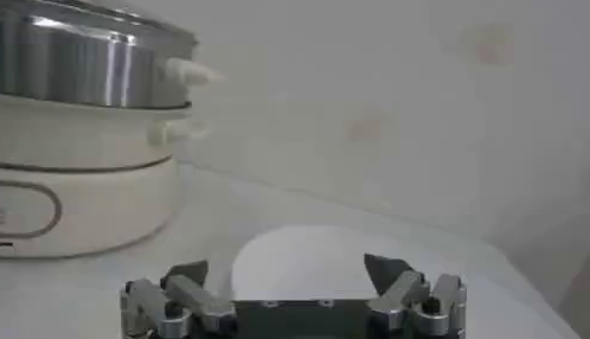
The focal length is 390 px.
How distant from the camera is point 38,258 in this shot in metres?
0.346

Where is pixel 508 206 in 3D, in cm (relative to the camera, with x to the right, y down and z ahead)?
(36.3, 6.4, 67.7)

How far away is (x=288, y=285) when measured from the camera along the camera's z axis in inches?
15.43

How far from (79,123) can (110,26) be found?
0.283 ft

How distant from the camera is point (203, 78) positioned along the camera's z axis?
0.384 m

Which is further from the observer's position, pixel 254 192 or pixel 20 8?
pixel 254 192

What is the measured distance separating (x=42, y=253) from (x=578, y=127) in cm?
75.4

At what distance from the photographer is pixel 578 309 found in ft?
2.305

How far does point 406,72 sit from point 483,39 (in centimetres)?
12.4

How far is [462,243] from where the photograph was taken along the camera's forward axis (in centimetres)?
65.5

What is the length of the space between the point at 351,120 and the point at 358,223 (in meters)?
0.180

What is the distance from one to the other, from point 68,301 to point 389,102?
54.9cm

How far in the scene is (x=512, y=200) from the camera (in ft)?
2.212

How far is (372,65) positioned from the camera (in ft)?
2.161

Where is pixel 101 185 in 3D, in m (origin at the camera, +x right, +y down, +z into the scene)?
(-0.182, 0.015, 0.351)

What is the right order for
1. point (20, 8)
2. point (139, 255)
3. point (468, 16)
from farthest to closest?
point (468, 16), point (139, 255), point (20, 8)

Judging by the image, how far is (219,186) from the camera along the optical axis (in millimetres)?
667

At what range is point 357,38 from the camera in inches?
25.69

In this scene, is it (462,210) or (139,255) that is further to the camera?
(462,210)

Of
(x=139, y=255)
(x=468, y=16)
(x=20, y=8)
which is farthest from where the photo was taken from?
(x=468, y=16)

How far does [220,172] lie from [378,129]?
0.304 meters

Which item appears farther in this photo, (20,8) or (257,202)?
(257,202)

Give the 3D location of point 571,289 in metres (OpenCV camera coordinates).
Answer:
(0.481, 0.209, 0.696)
